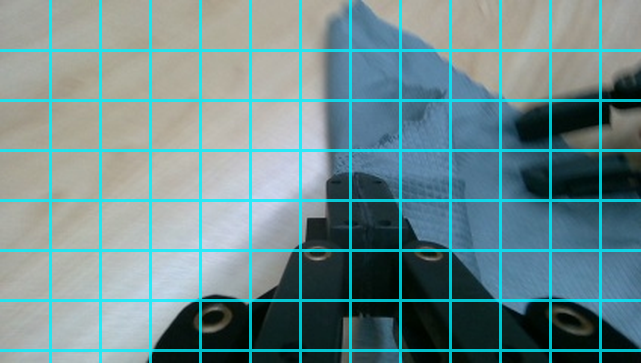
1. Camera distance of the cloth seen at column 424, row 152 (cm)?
I'd say 15.0 cm.
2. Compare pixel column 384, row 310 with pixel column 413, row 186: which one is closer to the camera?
Pixel column 384, row 310 sits closer.
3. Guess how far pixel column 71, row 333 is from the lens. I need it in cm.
It's roughly 13.6 cm from the lens.
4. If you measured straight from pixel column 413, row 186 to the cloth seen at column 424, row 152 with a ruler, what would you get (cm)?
My estimate is 2.3 cm.
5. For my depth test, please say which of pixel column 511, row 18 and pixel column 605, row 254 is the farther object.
Farther: pixel column 511, row 18
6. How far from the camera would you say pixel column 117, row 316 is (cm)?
13.9 cm or so.
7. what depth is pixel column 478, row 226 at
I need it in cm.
Estimated at 16.2 cm.
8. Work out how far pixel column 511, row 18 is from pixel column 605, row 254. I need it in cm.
I'd say 17.1 cm.
